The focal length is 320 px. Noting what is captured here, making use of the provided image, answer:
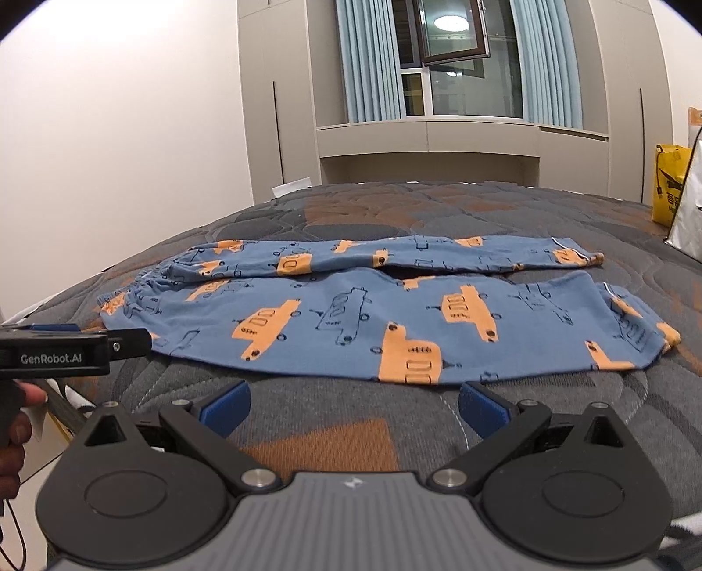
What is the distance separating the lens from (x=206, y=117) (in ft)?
5.313

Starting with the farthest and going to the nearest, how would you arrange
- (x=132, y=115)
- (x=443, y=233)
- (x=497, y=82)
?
(x=497, y=82) > (x=132, y=115) > (x=443, y=233)

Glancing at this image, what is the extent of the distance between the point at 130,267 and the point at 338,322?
0.512 metres

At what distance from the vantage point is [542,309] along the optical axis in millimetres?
256

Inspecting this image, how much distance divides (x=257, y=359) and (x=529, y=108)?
7.818 feet

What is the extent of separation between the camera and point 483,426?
0.104 m

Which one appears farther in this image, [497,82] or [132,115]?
[497,82]

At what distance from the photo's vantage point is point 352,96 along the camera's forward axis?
205.5cm

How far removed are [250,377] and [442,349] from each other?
0.456 ft

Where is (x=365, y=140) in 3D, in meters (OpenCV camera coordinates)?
(0.053, -0.982, 1.794)

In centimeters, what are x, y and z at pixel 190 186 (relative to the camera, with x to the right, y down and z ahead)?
(-97.1, -68.5, 163.4)

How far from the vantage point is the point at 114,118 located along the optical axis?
105.6cm

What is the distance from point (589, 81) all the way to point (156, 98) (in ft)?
8.651

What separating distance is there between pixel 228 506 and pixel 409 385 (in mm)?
166

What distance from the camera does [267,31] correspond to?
5.159ft

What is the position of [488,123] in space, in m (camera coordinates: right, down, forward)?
(0.748, -1.022, 1.531)

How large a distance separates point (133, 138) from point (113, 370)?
5.292 ft

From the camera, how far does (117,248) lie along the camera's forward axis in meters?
1.256

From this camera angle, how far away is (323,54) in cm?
176.8

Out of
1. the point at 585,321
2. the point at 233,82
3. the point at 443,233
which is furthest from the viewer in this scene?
the point at 233,82

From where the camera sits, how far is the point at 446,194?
100.9cm

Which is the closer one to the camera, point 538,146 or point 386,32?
point 538,146

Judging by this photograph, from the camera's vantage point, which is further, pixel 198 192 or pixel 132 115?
pixel 198 192
